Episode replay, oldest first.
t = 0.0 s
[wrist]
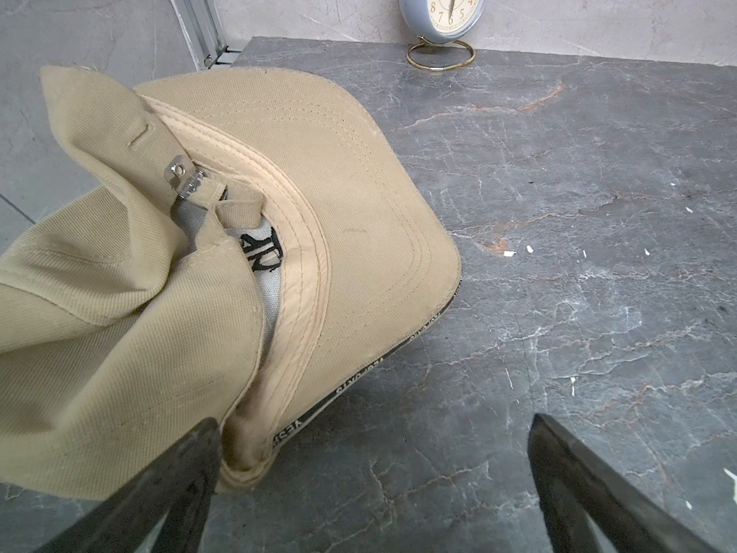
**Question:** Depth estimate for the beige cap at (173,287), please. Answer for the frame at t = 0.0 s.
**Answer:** 0.141 meters

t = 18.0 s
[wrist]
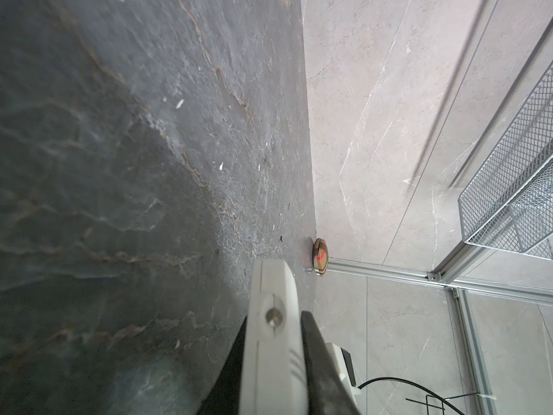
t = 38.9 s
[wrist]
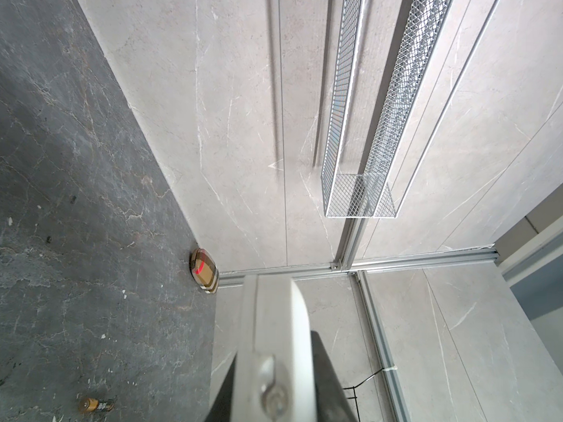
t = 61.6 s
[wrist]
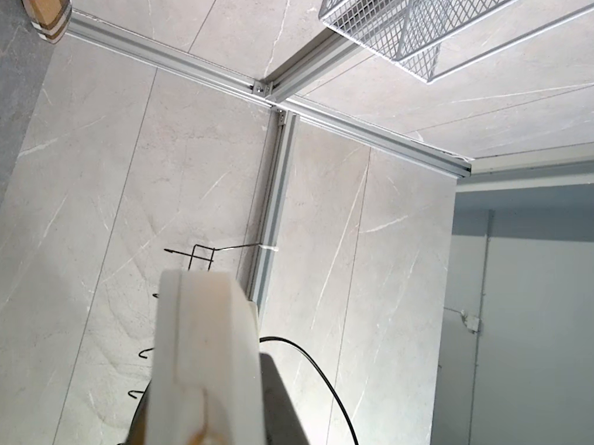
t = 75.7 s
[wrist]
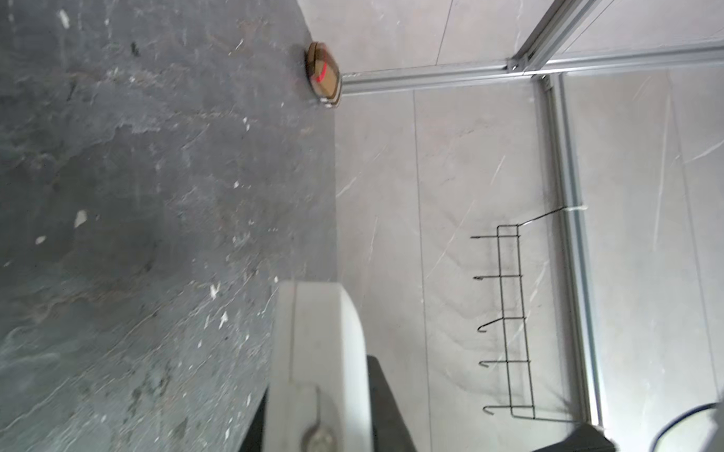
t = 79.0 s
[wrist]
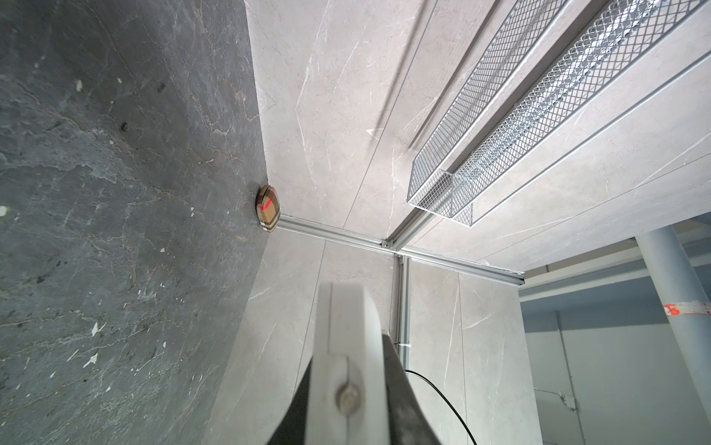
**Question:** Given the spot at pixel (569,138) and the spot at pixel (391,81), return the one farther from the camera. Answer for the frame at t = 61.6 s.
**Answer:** The spot at pixel (569,138)

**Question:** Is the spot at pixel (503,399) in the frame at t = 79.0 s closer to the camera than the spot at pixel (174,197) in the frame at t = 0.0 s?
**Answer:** Nope

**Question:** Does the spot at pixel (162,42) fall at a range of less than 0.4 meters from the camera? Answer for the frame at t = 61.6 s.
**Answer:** Nope

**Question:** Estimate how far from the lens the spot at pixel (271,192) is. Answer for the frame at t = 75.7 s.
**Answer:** 0.342 meters

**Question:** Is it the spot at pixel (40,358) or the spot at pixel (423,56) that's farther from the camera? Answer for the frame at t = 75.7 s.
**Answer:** The spot at pixel (423,56)

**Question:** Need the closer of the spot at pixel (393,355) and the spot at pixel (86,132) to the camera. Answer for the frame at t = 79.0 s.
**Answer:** The spot at pixel (393,355)

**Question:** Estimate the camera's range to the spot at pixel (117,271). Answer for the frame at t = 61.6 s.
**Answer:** 0.683 meters

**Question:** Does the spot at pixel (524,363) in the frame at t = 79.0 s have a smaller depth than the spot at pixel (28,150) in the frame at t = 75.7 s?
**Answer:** Nope

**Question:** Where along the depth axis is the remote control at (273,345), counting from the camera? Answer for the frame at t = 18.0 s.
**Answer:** 0.067 meters

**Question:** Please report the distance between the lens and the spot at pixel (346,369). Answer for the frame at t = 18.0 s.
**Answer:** 0.389 meters

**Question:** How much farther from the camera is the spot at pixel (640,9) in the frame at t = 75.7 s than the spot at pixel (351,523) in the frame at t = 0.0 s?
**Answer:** 0.472 meters

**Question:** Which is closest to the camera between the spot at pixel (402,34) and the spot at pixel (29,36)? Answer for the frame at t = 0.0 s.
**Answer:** The spot at pixel (29,36)

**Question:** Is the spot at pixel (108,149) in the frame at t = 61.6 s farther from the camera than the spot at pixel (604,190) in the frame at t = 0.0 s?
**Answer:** Yep

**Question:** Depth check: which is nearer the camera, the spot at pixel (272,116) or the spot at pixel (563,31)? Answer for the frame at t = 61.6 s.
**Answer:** The spot at pixel (563,31)

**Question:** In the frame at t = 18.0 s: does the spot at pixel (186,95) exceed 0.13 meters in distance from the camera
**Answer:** Nope

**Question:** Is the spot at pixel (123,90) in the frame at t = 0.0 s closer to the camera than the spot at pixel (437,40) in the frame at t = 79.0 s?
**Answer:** Yep

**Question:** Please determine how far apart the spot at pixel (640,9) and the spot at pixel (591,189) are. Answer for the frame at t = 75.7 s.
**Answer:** 0.313 meters

